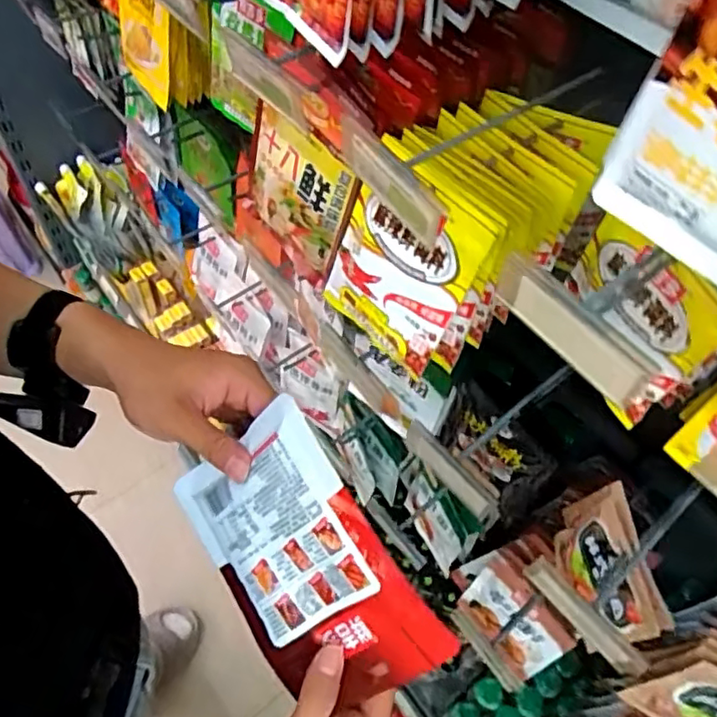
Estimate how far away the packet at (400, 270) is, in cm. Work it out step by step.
Endpoints: (456, 202), (375, 343)
True size ≈ 12.8 cm
Apparent size = √((456 - 375)² + (343 - 202)²) = 163 px
Focal length ≈ 610 px
Distance from the camera = focal length · true size / apparent size = 610 · 12.8 / 163 = 47.9 cm
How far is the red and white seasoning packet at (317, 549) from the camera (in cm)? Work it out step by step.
Endpoints: (253, 421), (426, 674)
True size ≈ 19.1 cm
Apparent size = √((426 - 253)² + (674 - 421)²) = 306 px
Distance from the camera = focal length · true size / apparent size = 610 · 19.1 / 306 = 38.1 cm
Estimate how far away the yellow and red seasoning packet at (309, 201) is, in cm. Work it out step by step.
Endpoints: (261, 103), (317, 279)
True size ≈ 18.2 cm
Apparent size = √((317 - 261)² + (279 - 103)²) = 185 px
Distance from the camera = focal length · true size / apparent size = 610 · 18.2 / 185 = 60.0 cm
